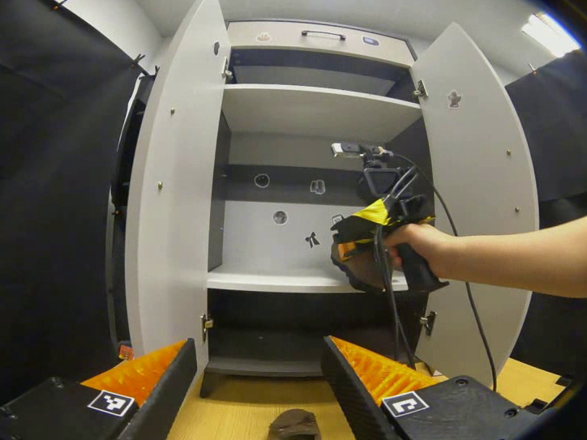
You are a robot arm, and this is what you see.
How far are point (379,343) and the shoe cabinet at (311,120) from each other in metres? 0.699
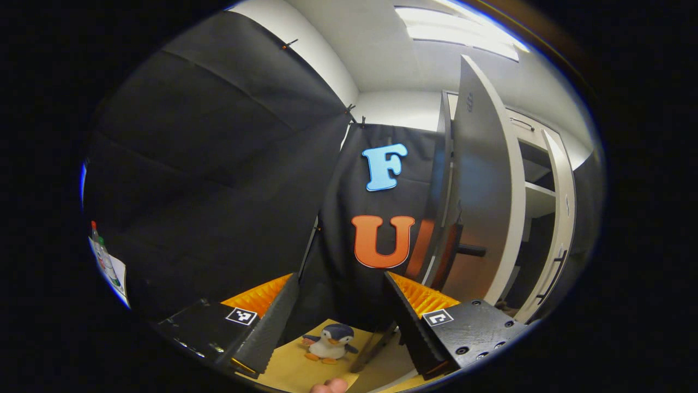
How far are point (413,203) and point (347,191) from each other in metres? 0.364
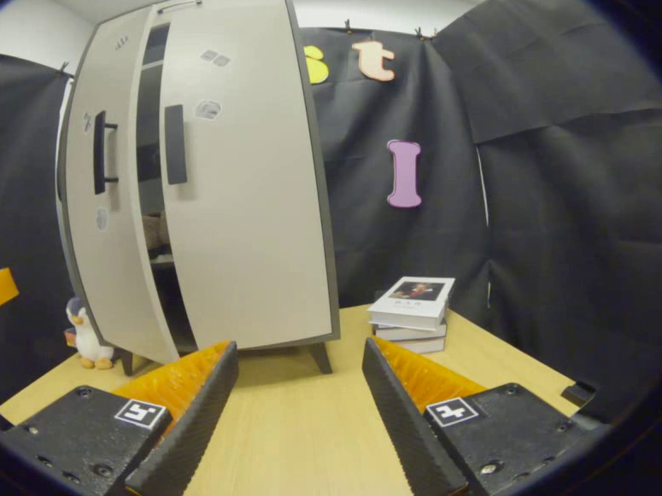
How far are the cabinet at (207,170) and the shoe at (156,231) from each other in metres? 0.160
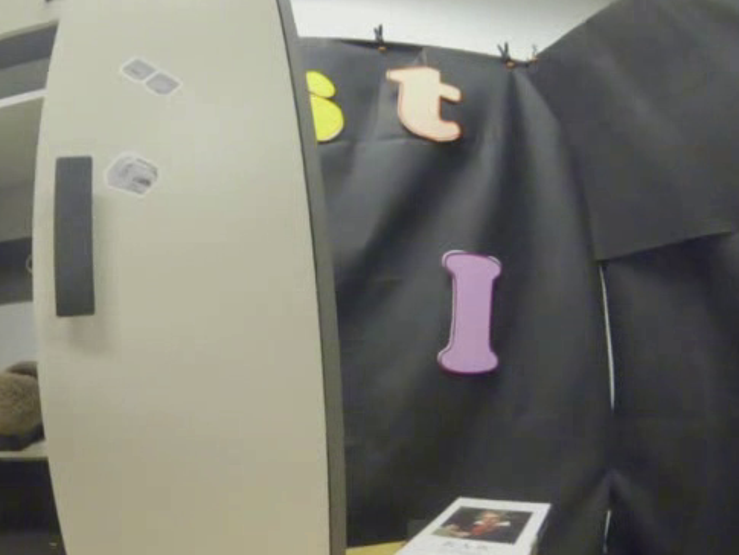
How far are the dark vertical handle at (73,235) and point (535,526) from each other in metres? 0.739
